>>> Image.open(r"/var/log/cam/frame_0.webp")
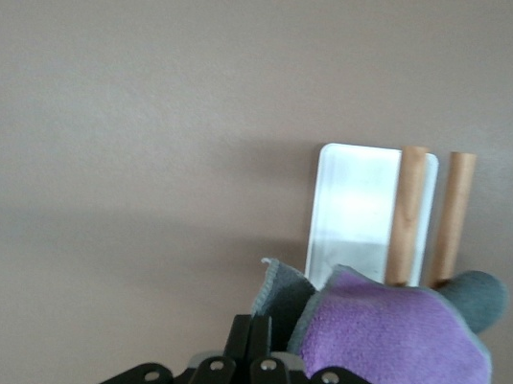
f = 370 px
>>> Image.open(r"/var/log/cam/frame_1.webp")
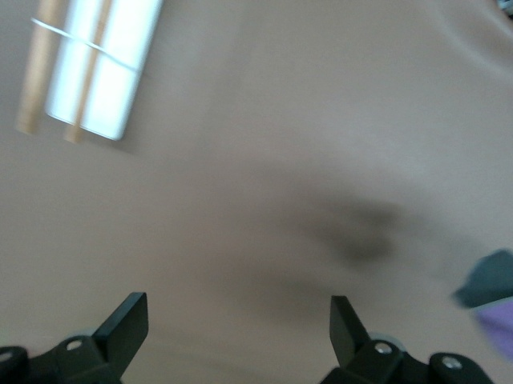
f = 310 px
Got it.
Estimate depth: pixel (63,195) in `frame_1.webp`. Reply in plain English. Depth: 50.0 centimetres.
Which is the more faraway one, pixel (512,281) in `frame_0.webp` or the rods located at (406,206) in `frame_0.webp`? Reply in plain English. Pixel (512,281) in `frame_0.webp`, I'd say.
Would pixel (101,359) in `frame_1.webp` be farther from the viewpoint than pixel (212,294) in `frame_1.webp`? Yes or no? No
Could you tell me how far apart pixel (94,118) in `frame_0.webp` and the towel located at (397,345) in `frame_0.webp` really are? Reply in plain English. Close to 29.8 centimetres.
